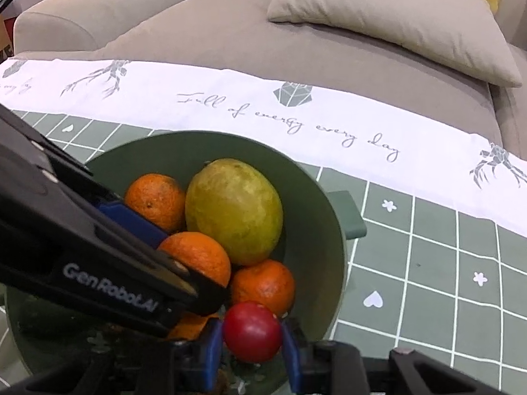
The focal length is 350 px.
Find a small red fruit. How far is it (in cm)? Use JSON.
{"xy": [251, 330], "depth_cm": 13.8}
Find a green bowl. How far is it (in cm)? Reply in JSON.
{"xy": [319, 220], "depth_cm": 20.9}
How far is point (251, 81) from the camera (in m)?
0.429
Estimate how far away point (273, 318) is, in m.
0.144
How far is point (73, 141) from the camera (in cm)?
36.6
